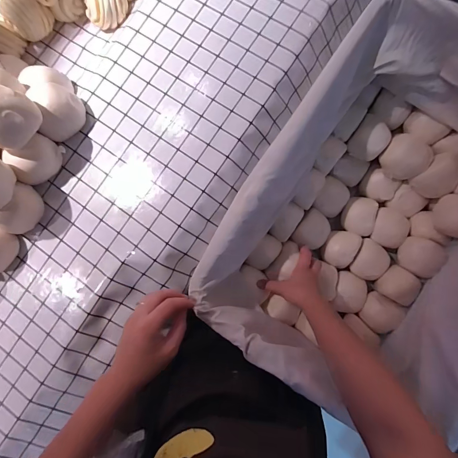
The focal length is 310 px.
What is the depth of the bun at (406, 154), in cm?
62.9
